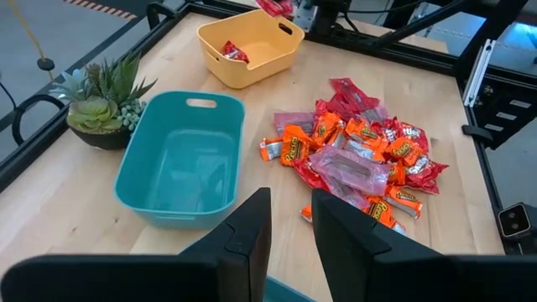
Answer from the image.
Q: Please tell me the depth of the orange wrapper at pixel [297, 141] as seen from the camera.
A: It's about 44.5 cm away.
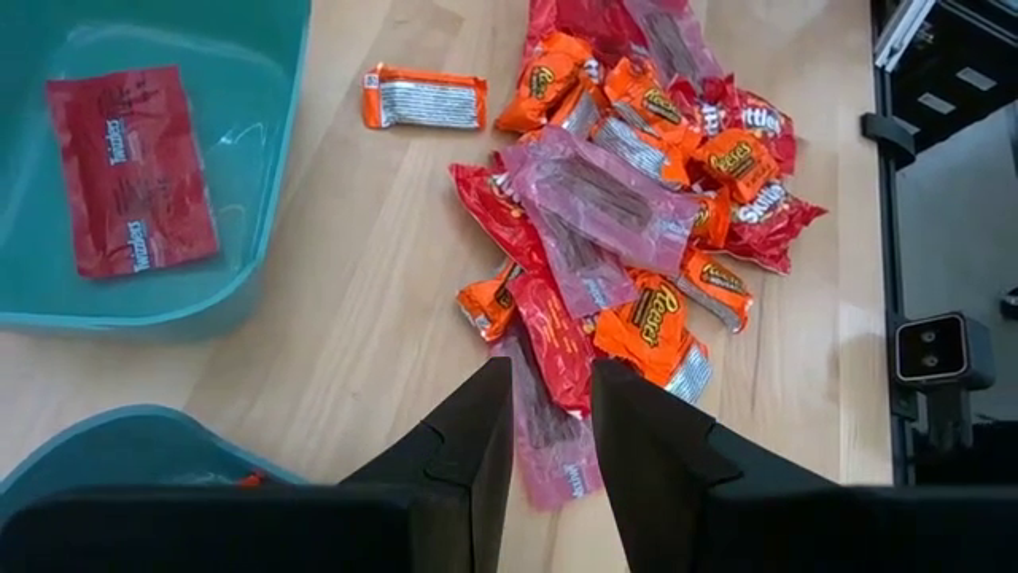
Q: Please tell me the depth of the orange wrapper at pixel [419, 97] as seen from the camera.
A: It's about 31.4 cm away.
